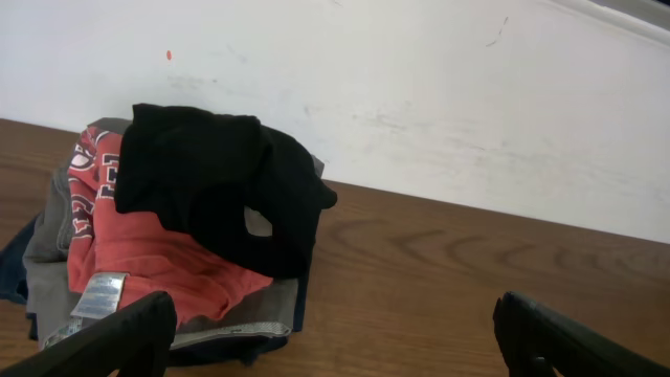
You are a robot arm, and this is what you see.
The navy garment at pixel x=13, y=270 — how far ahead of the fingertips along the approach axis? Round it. 8 inches along the approach axis.
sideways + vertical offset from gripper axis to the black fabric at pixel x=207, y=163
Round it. Move 4 inches left and 1 inch down.
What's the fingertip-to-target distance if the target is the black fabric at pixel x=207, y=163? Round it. 8 inches away.
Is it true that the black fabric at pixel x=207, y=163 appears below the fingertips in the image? No.
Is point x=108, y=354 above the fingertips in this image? No.
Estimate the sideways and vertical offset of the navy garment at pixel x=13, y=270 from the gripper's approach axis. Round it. You'd move 13 inches left and 6 inches down.
